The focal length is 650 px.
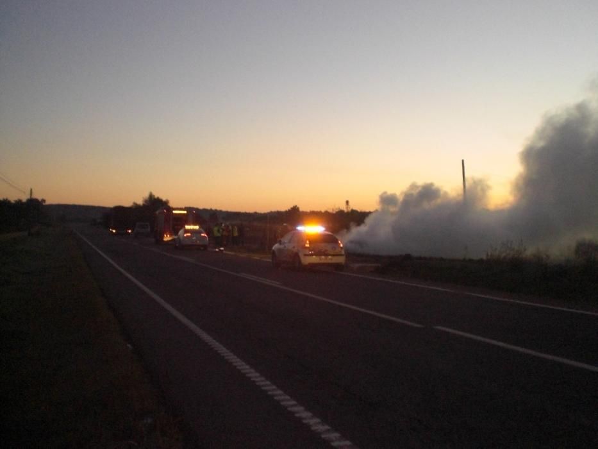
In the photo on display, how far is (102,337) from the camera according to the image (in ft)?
34.5

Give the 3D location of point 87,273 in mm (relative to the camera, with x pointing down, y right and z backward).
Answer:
(1750, -7548, -23156)

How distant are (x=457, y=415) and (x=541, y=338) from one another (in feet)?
14.8

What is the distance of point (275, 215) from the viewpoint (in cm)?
7962

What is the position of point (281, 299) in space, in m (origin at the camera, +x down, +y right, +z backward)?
(1.80, -0.42, -15.62)

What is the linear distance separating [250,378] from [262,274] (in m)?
15.1

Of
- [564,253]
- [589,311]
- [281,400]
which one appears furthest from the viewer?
[564,253]

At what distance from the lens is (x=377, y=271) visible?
2383cm

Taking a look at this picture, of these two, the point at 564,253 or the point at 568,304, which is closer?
the point at 568,304

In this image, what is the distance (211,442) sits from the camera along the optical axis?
557cm

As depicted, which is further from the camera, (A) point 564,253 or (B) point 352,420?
(A) point 564,253

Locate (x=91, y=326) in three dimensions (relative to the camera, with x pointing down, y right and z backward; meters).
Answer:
(1.82, -3.72, -11.62)

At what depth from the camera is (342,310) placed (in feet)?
44.6

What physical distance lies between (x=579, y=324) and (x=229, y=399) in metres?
7.40

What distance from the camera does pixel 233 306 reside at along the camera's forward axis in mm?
14508

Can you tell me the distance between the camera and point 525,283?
17781 millimetres

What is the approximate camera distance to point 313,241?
24156mm

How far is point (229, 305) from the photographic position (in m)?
14.6

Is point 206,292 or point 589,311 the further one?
point 206,292

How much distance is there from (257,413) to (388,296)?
9981 millimetres

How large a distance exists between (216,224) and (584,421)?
122ft

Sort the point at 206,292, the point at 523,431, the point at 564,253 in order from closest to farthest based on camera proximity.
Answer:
the point at 523,431, the point at 206,292, the point at 564,253

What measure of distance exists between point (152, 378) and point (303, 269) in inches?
672
